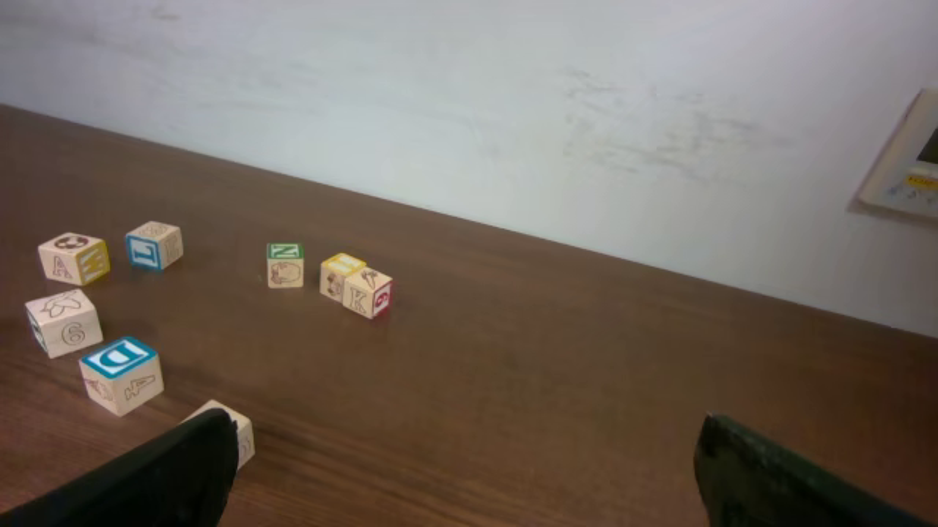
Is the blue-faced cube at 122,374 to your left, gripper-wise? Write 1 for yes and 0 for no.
1
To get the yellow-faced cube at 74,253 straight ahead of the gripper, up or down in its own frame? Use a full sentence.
For pointing at the yellow-faced cube at 74,253, the required vertical shift in the gripper frame is down.
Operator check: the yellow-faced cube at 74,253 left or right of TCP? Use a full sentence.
The side of the gripper that the yellow-faced cube at 74,253 is on is the left.
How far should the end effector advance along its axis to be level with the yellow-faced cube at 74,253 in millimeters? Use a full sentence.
Ignoring sideways offset, the yellow-faced cube at 74,253 is ahead of the fingertips along the tool axis by 262 mm.
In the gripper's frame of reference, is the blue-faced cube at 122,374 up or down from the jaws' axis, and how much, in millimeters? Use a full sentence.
In gripper coordinates, the vertical correction needed to align with the blue-faced cube at 122,374 is 102 mm down.
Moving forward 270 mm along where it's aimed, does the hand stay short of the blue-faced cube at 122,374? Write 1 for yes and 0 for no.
0
